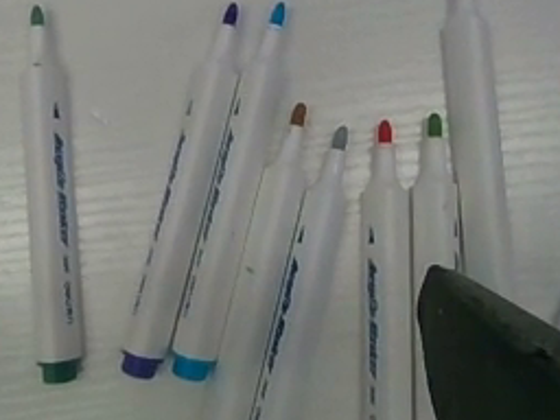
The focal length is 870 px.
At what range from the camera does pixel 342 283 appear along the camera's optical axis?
0.825 feet

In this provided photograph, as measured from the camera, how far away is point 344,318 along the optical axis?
0.25m

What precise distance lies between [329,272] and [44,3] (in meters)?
0.12

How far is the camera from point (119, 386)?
0.828ft

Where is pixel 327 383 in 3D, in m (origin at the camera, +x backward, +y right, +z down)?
(-0.251, 0.013, 0.050)

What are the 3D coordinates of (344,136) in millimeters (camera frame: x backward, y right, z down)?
(-252, 18, -21)

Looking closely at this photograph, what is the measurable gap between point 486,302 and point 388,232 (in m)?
0.12

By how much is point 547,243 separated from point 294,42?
0.306ft

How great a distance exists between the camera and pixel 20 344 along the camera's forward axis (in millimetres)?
252

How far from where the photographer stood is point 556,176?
25.6cm

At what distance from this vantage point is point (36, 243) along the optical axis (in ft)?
0.82

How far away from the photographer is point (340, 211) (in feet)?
0.82

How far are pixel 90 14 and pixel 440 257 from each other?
12.5 cm

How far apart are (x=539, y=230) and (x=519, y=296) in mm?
20

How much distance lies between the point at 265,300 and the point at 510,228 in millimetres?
73

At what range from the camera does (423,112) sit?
256 millimetres

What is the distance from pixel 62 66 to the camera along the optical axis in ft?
0.84

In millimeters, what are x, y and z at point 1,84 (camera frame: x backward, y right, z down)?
(-255, -85, -38)
